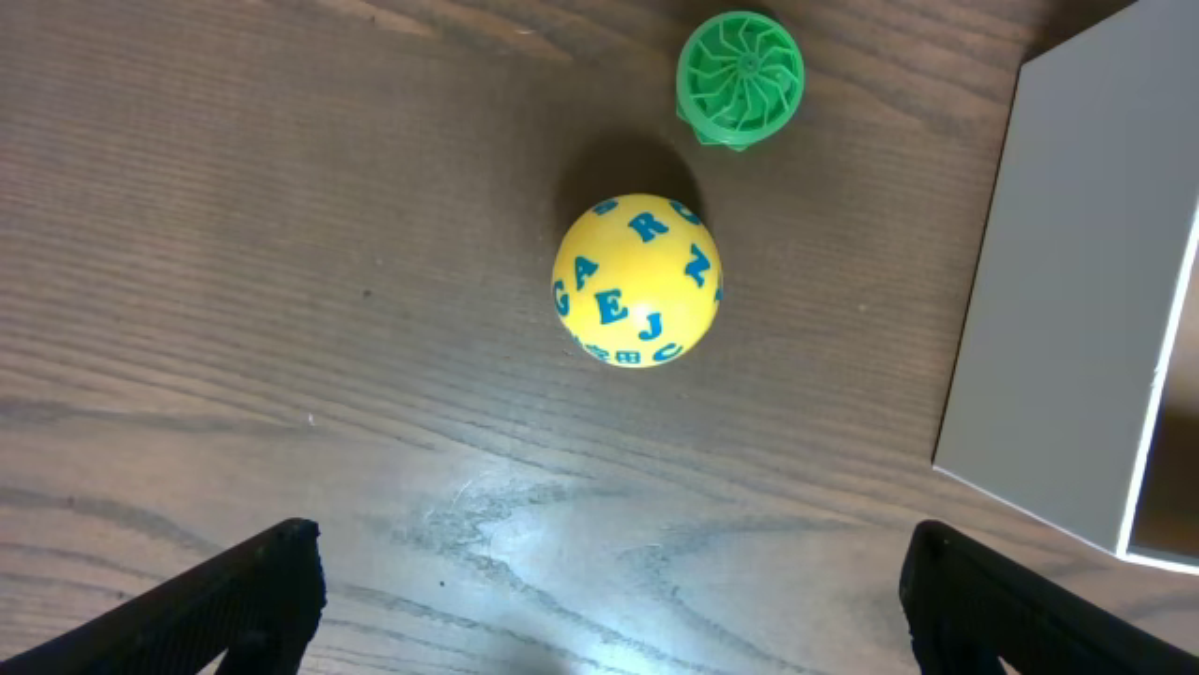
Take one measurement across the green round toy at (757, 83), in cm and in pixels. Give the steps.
True span ≈ 5.0 cm
Endpoints: (680, 67), (800, 93)
Span in the image = sqrt((800 - 680)^2 + (93 - 67)^2) = 123 px
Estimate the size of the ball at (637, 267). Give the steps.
True span ≈ 6.2 cm
Endpoints: (637, 195), (637, 366)
Span in the image = 366 - 195 = 171 px
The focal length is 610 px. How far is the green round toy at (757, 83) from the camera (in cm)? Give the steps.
Depth = focal length * true span / span in the image = 610 * 5.0 / 123 = 24.8 cm
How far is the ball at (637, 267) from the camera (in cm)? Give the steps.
Depth = focal length * true span / span in the image = 610 * 6.2 / 171 = 22.1 cm
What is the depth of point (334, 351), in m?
0.271
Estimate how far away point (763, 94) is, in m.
0.244
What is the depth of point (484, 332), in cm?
27.2
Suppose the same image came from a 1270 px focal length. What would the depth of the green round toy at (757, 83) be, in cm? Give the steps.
Depth = focal length * true span / span in the image = 1270 * 5.0 / 123 = 51.6 cm
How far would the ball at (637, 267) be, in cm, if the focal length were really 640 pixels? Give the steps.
Depth = focal length * true span / span in the image = 640 * 6.2 / 171 = 23.2 cm
